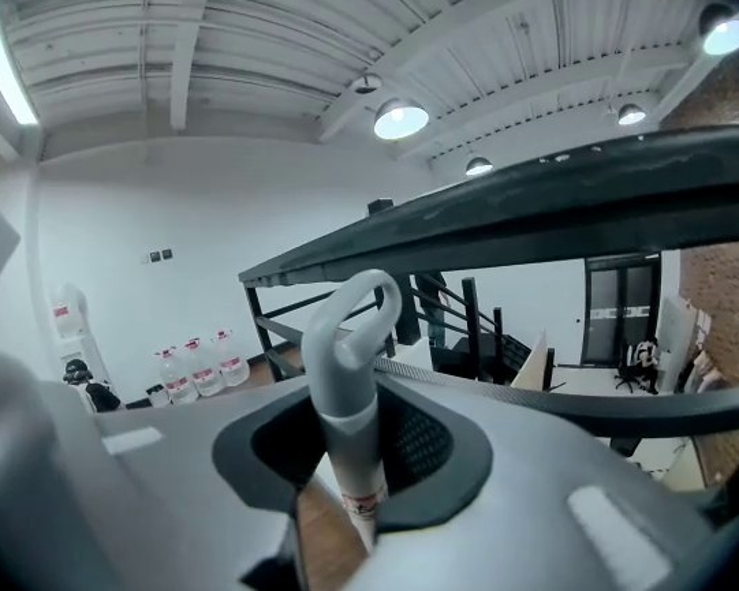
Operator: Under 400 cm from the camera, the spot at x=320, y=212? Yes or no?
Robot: yes
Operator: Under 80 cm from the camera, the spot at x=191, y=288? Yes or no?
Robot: no
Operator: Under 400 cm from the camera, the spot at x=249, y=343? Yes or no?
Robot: yes
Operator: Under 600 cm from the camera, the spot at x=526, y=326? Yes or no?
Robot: yes
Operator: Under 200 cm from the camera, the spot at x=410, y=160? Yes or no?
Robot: no
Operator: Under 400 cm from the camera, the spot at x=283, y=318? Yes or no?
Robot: yes
